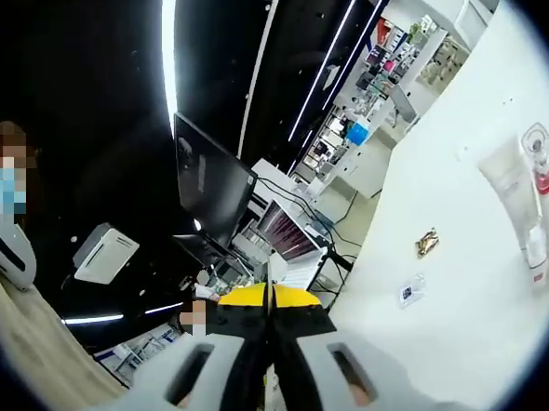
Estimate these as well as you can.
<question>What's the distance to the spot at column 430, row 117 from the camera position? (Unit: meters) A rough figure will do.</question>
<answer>Depth: 0.65 meters.</answer>
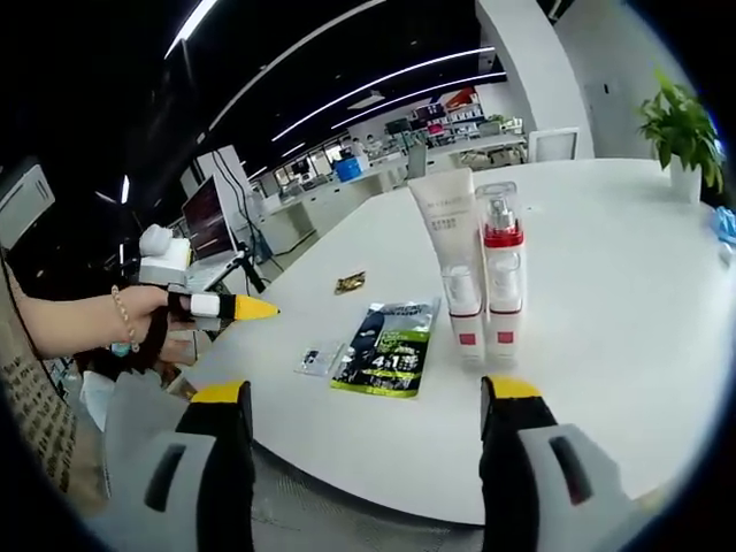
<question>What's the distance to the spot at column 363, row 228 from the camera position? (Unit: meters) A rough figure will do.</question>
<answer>Depth: 0.80 meters.</answer>
